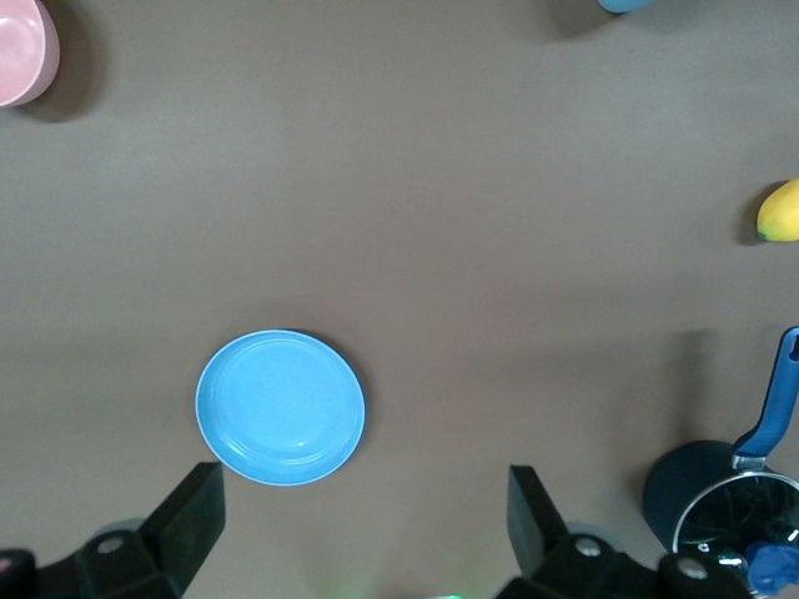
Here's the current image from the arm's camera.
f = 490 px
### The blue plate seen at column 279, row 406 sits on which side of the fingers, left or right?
left

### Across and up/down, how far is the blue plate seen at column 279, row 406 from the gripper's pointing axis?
13.5 cm left, 11.5 cm down

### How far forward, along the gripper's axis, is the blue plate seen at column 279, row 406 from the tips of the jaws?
~41.1 cm

